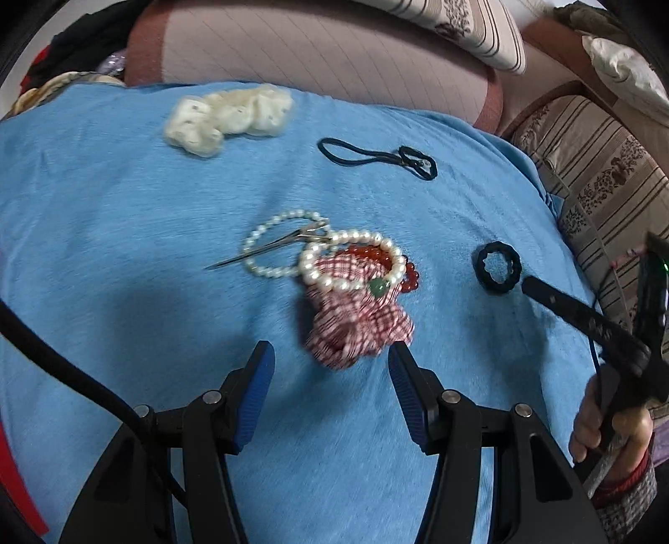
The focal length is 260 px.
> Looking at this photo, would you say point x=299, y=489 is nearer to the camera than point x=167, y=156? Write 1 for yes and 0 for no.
1
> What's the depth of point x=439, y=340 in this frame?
Approximately 17.8 cm.
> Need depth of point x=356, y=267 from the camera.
Approximately 15.1 cm.
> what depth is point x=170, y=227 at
Approximately 15.3 cm.
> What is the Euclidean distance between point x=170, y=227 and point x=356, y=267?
Approximately 13.2 cm.
